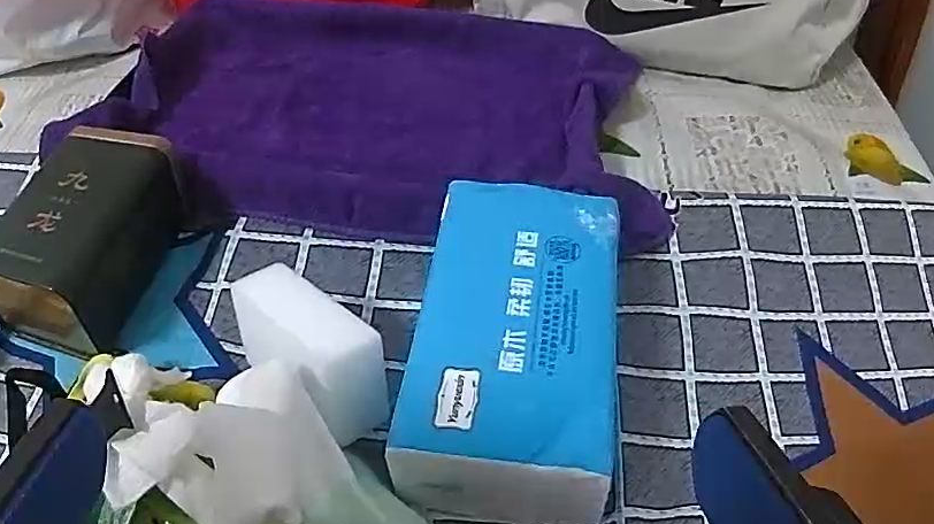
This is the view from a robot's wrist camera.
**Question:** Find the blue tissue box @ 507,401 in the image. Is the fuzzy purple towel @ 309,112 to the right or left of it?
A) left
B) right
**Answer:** A

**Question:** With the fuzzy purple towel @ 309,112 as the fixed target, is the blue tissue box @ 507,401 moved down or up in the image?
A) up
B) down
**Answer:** A

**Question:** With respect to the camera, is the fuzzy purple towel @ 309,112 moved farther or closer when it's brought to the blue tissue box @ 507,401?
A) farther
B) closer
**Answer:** B

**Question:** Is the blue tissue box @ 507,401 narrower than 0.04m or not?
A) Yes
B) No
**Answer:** B

